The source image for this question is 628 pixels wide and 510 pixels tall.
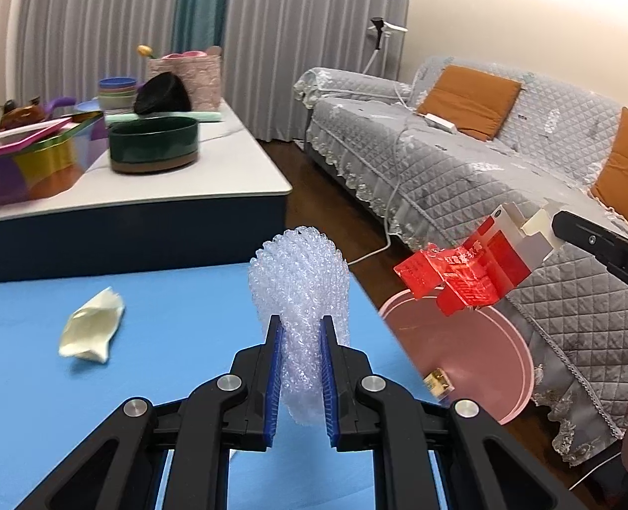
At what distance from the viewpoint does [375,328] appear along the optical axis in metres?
0.325

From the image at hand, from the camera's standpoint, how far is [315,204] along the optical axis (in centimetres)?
131.6

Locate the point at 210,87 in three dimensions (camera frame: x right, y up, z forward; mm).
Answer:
(-283, 463, 718)

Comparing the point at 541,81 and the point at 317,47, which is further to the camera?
the point at 317,47

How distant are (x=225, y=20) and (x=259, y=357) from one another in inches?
84.87

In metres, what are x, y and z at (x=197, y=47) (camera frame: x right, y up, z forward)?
(-0.723, 1.301, 1.496)

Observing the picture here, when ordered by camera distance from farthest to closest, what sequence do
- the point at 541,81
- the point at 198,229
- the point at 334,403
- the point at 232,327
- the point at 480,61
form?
the point at 480,61 → the point at 541,81 → the point at 198,229 → the point at 232,327 → the point at 334,403

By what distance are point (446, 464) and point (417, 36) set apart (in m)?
2.476

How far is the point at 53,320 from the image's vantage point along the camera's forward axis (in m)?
0.244

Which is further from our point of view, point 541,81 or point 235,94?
point 235,94

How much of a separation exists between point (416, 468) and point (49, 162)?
42.5cm

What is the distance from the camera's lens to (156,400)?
0.212 metres

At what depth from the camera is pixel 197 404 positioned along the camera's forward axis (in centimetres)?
6.3

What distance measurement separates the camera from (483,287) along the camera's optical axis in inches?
7.98

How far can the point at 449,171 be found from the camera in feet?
2.421

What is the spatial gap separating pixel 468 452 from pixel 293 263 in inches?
4.01

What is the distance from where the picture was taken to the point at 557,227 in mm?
159

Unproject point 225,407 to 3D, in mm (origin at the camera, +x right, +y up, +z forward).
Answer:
(-21, -37, 66)

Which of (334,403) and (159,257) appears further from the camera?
(159,257)

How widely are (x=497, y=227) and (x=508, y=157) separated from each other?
994 millimetres

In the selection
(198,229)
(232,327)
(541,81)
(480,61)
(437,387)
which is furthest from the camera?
(480,61)

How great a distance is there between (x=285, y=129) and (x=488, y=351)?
2071mm

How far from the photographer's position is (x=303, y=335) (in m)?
0.111
